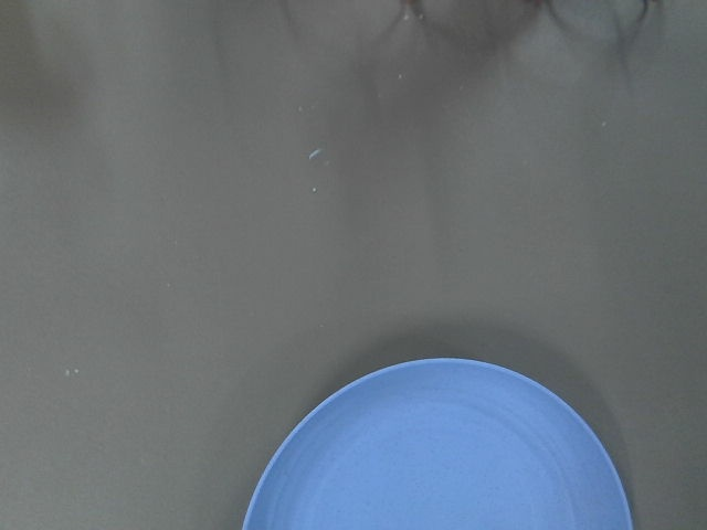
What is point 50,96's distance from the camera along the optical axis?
11.63 inches

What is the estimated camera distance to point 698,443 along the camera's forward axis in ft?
1.066

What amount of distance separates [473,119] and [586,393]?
0.185m

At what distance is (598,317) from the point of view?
1.064 feet

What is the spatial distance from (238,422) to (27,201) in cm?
17.3

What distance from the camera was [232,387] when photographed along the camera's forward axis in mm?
294

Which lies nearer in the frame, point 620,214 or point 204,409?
point 204,409

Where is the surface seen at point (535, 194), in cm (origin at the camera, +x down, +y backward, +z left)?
(-4.6, -32.6, -11.5)

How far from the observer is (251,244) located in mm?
303

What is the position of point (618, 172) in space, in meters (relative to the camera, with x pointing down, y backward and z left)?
(-0.062, -0.334, -0.172)

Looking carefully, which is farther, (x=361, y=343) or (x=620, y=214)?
(x=620, y=214)

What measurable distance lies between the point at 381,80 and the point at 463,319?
0.515ft

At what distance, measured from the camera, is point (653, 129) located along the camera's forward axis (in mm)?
340

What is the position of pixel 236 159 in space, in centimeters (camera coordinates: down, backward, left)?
(-6.5, -30.6, 7.0)

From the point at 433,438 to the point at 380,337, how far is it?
6.6cm

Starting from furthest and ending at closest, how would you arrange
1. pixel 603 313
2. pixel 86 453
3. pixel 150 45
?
pixel 603 313 → pixel 150 45 → pixel 86 453

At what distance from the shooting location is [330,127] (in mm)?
314

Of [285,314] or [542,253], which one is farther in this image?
[542,253]

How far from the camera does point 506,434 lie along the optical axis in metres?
0.302

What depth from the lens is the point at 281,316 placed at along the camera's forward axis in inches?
11.85

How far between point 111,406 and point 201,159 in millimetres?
149

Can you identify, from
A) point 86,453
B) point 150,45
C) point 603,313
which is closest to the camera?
point 86,453

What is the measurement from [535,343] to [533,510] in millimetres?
97
